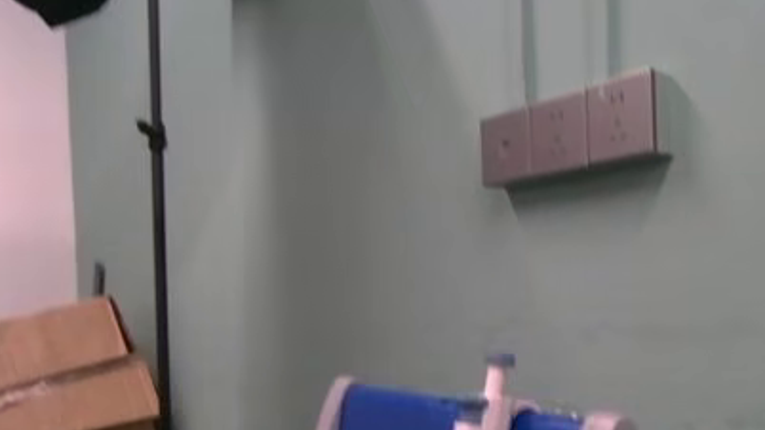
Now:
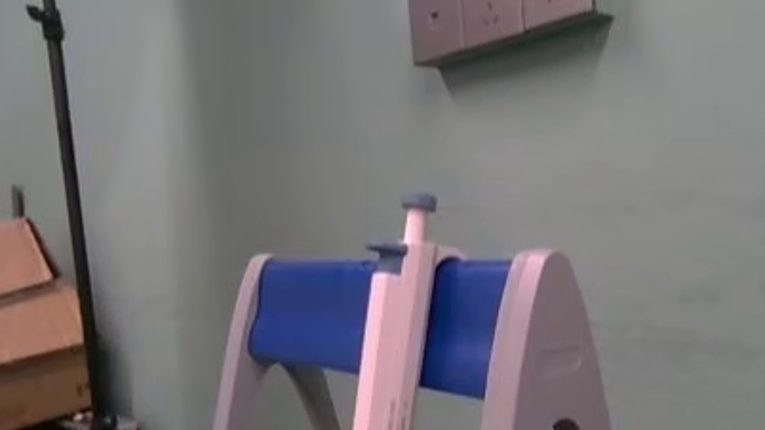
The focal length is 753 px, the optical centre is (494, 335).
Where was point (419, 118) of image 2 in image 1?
[485, 233]
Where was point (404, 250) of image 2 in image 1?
[484, 403]
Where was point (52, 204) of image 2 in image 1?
[131, 282]
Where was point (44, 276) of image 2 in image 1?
[120, 352]
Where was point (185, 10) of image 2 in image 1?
[271, 117]
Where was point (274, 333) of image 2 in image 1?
out of view
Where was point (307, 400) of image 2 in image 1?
out of view
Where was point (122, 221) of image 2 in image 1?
[196, 303]
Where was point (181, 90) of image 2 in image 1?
[262, 188]
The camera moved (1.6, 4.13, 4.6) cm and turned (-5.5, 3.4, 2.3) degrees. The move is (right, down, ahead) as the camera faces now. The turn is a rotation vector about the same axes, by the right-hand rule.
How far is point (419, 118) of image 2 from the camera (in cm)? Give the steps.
Match in image 1: (485, 233)
Lens distortion: small
Corrected for the turn = (485, 233) rotated by (5.5, -3.4, -2.3) degrees = (434, 159)
Disparity in y = 159 − 118 = 41 px
Pixels from centre = 159 − 335 = -176 px
Depth = (focal length × move down − pixels from centre × move ahead) ÷ disparity = (753 × 4.13 − (-176) × 4.6) ÷ 41 = (3109.89 − (-809.6)) ÷ 41 = 3919.49 ÷ 41 = 95.6 cm
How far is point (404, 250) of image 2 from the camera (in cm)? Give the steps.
Match in image 1: (484, 403)
Lens distortion: small
Corrected for the turn = (484, 403) rotated by (5.5, -3.4, -2.3) degrees = (441, 332)
Disparity in y = 332 − 250 = 82 px
Pixels from centre = 332 − 335 = -3 px
Depth = (focal length × move down − pixels from centre × move ahead) ÷ disparity = (753 × 4.13 − (-3) × 4.6) ÷ 82 = (3109.89 − (-13.8)) ÷ 82 = 3123.69 ÷ 82 = 38.1 cm
